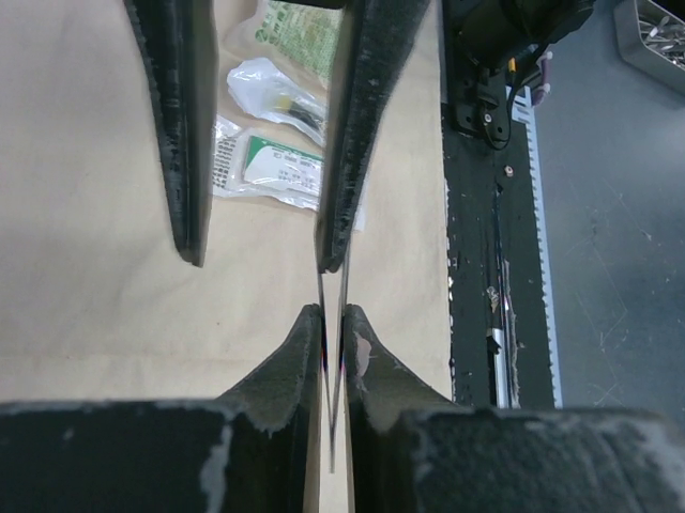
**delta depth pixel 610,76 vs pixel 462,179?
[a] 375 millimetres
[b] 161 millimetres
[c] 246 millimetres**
b

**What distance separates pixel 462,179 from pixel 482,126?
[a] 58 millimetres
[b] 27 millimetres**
a

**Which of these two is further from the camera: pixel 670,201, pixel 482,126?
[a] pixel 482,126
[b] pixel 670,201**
b

